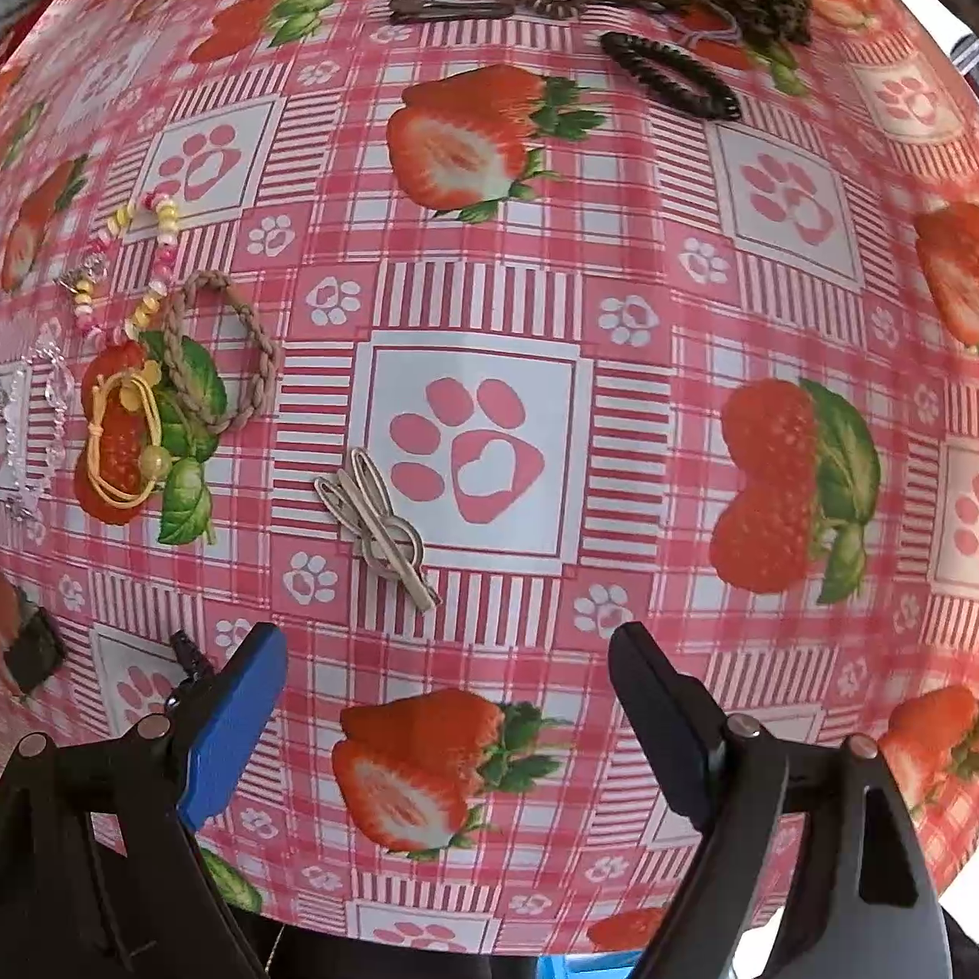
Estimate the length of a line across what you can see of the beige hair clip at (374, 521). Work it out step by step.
True size ≈ 5.3 cm
Edge pixels: (339, 468), (432, 608)
Size in the image = √((432 − 339)² + (608 − 468)²) = 168 px
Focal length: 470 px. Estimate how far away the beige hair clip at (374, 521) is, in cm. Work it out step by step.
Depth = focal length × true size ÷ size in the image = 470 × 5.3 ÷ 168 = 14.8 cm
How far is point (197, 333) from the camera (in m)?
0.152
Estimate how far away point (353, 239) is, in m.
0.145
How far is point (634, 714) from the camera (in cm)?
9.0
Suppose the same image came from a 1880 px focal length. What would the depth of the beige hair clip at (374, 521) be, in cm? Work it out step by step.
Depth = focal length × true size ÷ size in the image = 1880 × 5.3 ÷ 168 = 59.3 cm
